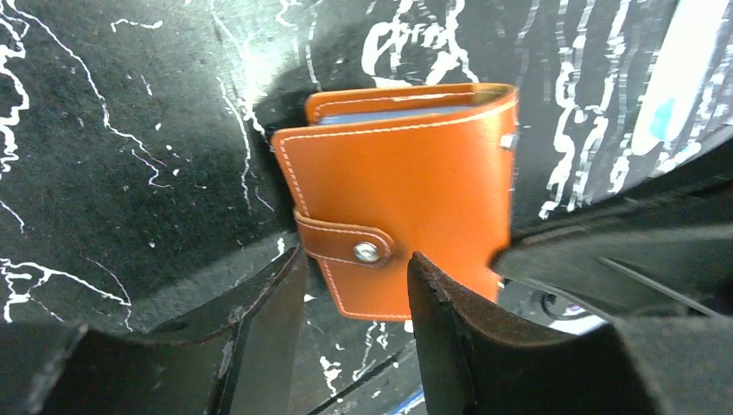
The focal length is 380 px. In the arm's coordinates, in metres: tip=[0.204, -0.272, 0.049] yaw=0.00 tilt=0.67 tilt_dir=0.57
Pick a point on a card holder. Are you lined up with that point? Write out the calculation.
Card holder: at (398, 179)
Going straight down, the gripper lands at: (353, 255)
Gap right in the picture ≈ 0.011 m
Gap up in the picture ≈ 0.035 m
Picture right, in the arm's axes = (cos(yaw), sin(yaw)) = (cos(0.00), sin(0.00)) = (1.000, 0.000)
Picture up, in the arm's axes = (-sin(yaw), cos(yaw)) = (0.000, 1.000)
Move = gap right * picture right + gap up * picture up = 0.011 * (1.000, 0.000) + 0.035 * (0.000, 1.000) = (0.011, 0.035) m
Goal = tip + move = (0.204, -0.272) + (0.011, 0.035) = (0.215, -0.237) m
Distance to move = sqrt(0.011^2 + 0.035^2) = 0.037 m
Lined up (within 0.02 m)? 0.037 >= 0.02, so no
